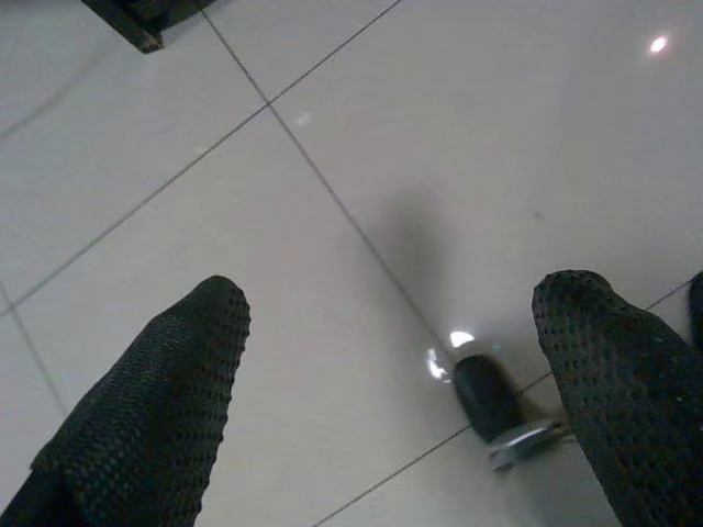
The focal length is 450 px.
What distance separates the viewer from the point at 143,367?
0.215ft

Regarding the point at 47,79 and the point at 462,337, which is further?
the point at 47,79

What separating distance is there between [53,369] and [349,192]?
0.568m

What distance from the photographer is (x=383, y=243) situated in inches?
25.05

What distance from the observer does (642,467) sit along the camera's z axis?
6.4cm

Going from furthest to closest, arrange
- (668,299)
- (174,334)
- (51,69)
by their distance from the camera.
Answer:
(51,69) > (668,299) > (174,334)

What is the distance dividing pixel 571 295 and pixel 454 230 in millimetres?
539

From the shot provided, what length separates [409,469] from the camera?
603 mm

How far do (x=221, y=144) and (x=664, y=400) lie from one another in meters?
0.716

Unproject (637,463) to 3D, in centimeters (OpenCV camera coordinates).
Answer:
(4.1, 2.9, 6.4)

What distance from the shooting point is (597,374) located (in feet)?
0.249

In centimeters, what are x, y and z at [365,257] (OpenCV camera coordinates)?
(1.6, -0.9, 63.9)

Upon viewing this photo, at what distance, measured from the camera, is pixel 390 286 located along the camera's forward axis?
628mm

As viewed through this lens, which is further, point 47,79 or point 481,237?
point 47,79

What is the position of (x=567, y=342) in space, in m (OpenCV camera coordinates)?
(0.042, 0.015, 0.087)

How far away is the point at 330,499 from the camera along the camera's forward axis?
0.620 m

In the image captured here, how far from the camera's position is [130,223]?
0.731 metres

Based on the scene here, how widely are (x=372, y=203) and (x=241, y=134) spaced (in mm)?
237

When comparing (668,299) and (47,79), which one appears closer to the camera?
(668,299)

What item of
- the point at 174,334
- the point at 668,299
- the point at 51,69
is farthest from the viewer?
the point at 51,69

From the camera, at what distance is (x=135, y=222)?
729 millimetres

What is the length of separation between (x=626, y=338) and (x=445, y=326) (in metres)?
0.548

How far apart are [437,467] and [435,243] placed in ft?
0.988
